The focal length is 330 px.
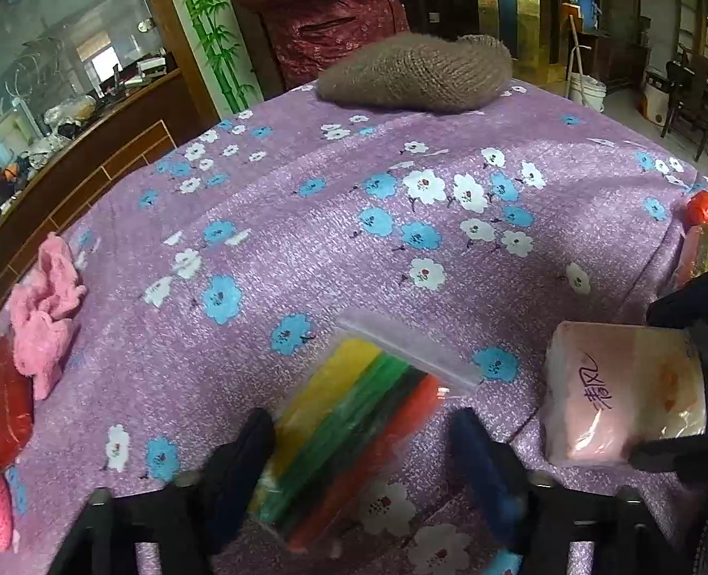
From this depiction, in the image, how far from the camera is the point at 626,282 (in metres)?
0.122

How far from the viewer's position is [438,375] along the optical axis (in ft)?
0.377

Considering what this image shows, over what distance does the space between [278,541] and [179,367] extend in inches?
3.52

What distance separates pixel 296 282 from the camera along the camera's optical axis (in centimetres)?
15.4

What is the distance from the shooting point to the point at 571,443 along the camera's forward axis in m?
0.075

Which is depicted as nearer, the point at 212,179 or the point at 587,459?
the point at 587,459

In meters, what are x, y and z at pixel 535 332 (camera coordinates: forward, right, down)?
(0.119, 0.073, 0.016)

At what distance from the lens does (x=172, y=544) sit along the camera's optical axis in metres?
0.044

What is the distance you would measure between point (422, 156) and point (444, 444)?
0.179 m

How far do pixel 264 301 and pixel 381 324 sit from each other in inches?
2.20

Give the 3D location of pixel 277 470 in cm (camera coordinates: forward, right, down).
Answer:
(9.9, -2.7, 6.2)

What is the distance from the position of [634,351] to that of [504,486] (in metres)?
0.069

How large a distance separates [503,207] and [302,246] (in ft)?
0.358

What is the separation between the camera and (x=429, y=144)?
0.222 metres

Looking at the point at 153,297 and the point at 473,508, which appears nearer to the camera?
the point at 473,508

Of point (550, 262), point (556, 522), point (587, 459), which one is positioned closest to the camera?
point (556, 522)

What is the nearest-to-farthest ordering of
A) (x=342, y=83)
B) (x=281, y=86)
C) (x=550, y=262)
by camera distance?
1. (x=550, y=262)
2. (x=342, y=83)
3. (x=281, y=86)

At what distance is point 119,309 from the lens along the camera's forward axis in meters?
0.174

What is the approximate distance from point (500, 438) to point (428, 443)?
2.5cm

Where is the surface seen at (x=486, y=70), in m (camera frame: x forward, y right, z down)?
(0.248, 0.120, -0.210)

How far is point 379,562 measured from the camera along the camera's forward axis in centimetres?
7.6

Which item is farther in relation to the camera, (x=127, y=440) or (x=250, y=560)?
(x=127, y=440)

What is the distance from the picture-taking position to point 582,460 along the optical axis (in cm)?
7.3
